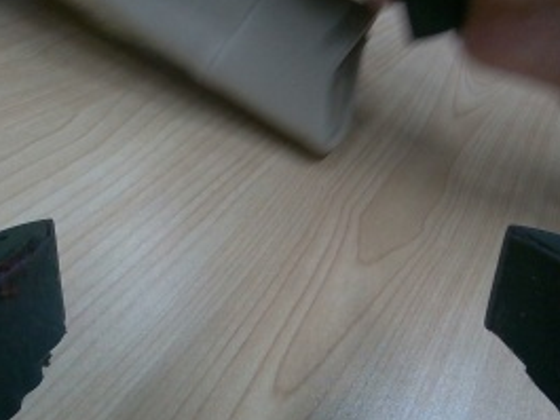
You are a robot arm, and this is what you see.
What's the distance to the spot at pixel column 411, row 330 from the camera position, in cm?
14.9 cm.

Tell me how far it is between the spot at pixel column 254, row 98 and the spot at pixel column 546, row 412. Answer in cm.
15.0 cm.

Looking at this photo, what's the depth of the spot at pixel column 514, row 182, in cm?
22.1 cm.

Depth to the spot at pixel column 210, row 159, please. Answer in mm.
184 mm.

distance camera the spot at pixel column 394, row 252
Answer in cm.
17.2 cm.

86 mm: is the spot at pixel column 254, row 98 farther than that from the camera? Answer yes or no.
Yes.

